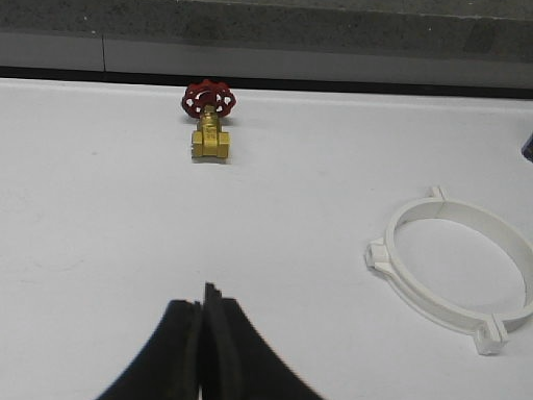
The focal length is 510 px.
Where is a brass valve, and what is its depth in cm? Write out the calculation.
Location: (207, 100)
Opposite edges: (207, 157), (209, 81)
Apparent size = sqrt((209 - 207)^2 + (157 - 81)^2) = 76 px
Actual size: about 7.3 cm
Depth = focal length * actual size / apparent size = 510 * 7.3 / 76 = 49.0 cm
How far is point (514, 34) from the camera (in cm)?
51.9
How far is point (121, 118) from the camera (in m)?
0.511
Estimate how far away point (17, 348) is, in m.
0.337
